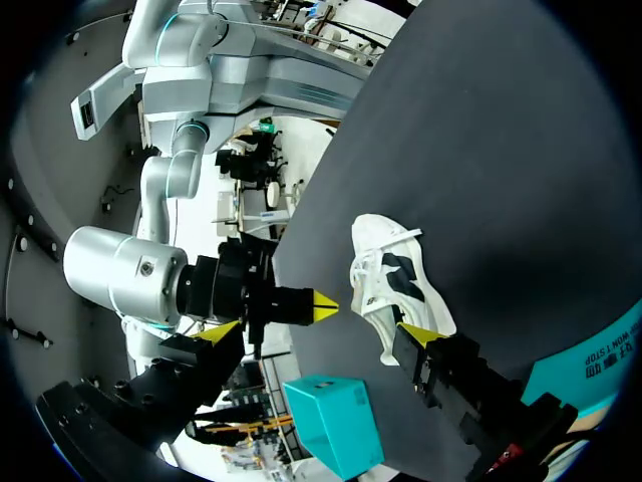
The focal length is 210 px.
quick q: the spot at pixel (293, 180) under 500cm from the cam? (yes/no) yes
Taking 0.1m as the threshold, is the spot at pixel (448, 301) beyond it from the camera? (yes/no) yes
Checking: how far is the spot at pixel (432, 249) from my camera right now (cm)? 31.2cm
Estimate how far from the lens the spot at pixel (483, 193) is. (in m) 0.224m
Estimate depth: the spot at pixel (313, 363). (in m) 0.765m
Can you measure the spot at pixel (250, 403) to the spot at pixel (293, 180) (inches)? 125.6in
